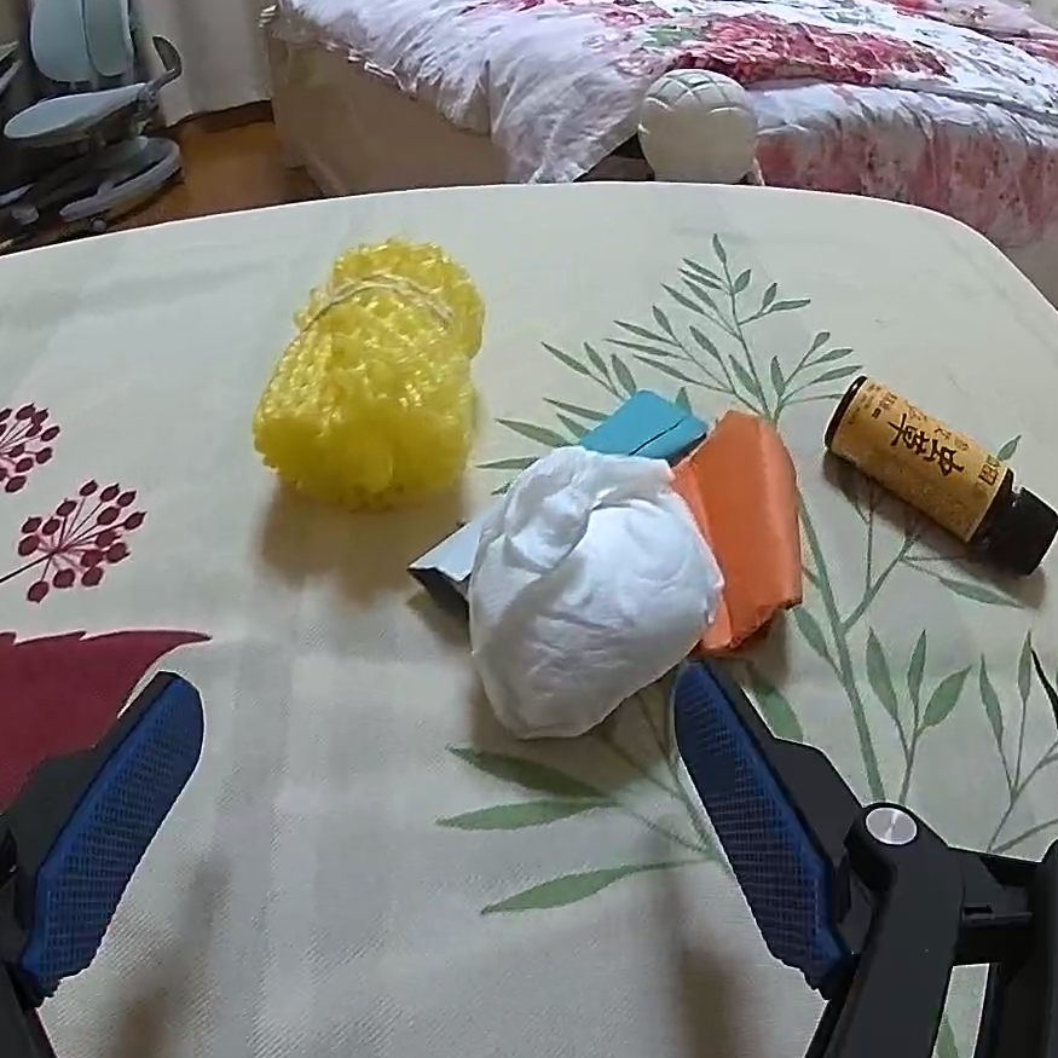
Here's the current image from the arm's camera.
(1) Is the white tissue wad narrow enough to fit between gripper fingers opened all the way to 100 mm? Write 1 for yes and 0 for no.
Solution: 1
(2) For a robot that picked up the brown bottle, which way would it carry it to reach the white tissue wad, left or right in the frame?
Solution: left
